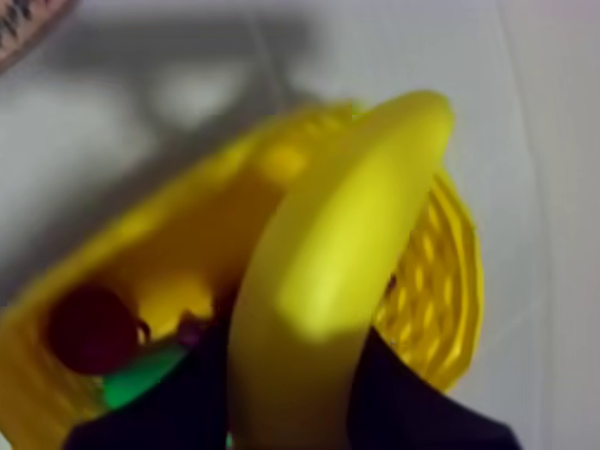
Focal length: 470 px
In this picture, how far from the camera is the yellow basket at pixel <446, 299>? 24.4 centimeters
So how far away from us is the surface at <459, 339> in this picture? 23.8 centimeters
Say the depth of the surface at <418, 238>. 24.6 centimeters
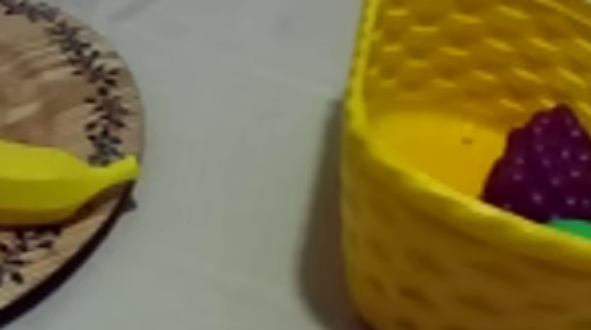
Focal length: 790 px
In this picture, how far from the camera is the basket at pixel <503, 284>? 26.4 centimeters
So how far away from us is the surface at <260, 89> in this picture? 45.8 centimeters
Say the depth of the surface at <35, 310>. 31.1 centimeters
